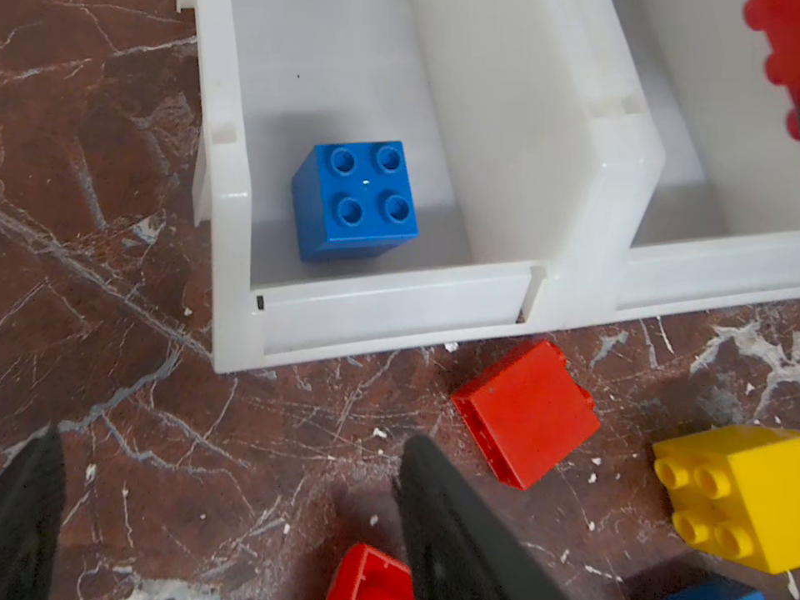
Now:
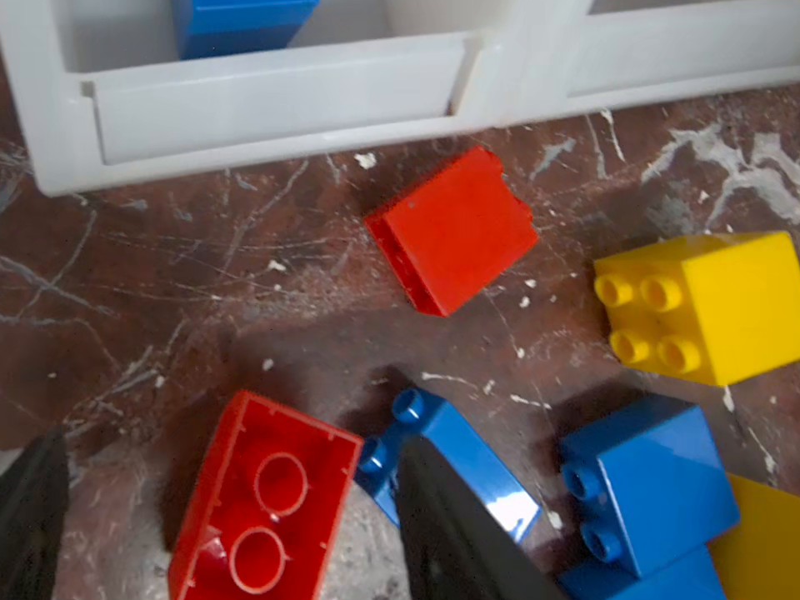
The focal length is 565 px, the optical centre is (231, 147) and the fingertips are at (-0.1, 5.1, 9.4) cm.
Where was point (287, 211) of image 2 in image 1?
[387, 385]
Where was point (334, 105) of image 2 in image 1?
[431, 313]
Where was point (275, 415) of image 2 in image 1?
[388, 568]
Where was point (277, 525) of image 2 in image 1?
out of view
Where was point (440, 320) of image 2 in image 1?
[519, 491]
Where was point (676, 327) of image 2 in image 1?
[729, 514]
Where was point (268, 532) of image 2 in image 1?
out of view
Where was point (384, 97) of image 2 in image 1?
[469, 308]
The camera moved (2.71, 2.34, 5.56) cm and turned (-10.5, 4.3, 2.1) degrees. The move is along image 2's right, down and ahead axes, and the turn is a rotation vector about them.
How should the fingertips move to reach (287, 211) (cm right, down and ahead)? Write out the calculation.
Match in image 1: (387, 385)
Lens distortion: small
With the camera's turn undone = (387, 385) rotated by (10.5, -4.3, -2.1) degrees = (341, 263)
Shift in x = 341 - 287 = 54 px
Pixels from centre = 341 - 231 = 110 px
Depth = (focal length * move right - pixels from centre * move ahead) / shift = (565 * 2.71 - 110 * 5.56) / 54 = (1531.15 - 611.6) / 54 = 919.55 / 54 = 17.0 cm
Right of the camera = (x - centre x) * depth / focal length = (287 - 231) * 17.0 / 565 = 1.7 cm
Down from the camera = (y - centre y) * depth / focal length = (211 - 147) * 17.0 / 565 = 1.9 cm
From the fingertips = (right, down, depth) - fingertips = (1.7, 1.9, 17.0) - (-0.1, 5.1, 9.4) = (1.8, -3.2, 7.6) cm
Between the fingers? no
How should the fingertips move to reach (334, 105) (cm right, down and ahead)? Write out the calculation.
Match in image 1: (431, 313)
Lens distortion: small, but non-square pixels can throw off triangulation
Depth: about 13.7 cm
Right of the camera = (x - centre x) * depth / focal length = (334 - 231) * 13.7 / 565 = 2.5 cm
Down from the camera = (y - centre y) * depth / focal length = (105 - 147) * 13.7 / 565 = -1.0 cm
From the fingertips = (right, down, depth) - fingertips = (2.5, -1.0, 13.7) - (-0.1, 5.1, 9.4) = (2.6, -6.1, 4.3) cm
Between the fingers? no
